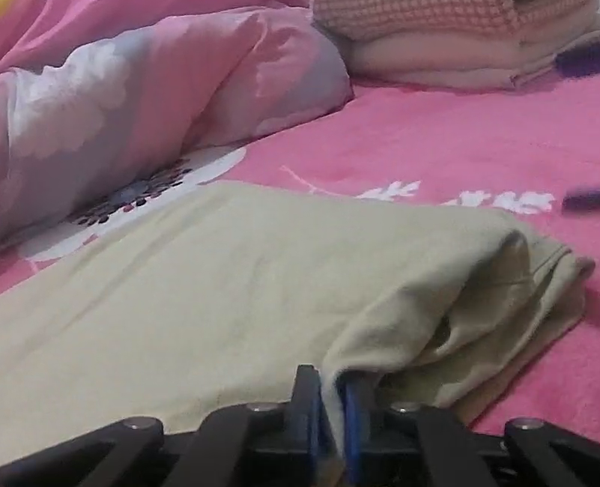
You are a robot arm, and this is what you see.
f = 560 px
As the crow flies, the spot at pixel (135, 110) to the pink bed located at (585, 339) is 432 millimetres.
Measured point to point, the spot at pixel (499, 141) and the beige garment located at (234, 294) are 248 millimetres apart.
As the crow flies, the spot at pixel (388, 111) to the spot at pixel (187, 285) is 362 millimetres.
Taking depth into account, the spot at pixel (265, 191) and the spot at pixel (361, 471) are 255 millimetres apart.
